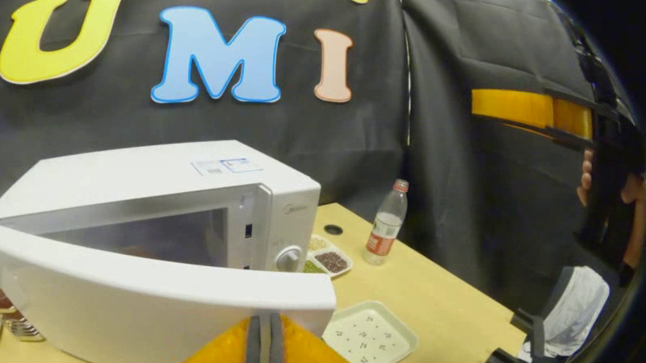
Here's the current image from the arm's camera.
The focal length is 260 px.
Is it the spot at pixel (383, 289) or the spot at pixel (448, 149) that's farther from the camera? spot at pixel (448, 149)
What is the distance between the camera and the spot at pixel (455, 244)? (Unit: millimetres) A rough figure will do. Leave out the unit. 972
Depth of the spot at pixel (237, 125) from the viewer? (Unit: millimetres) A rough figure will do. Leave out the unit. 645
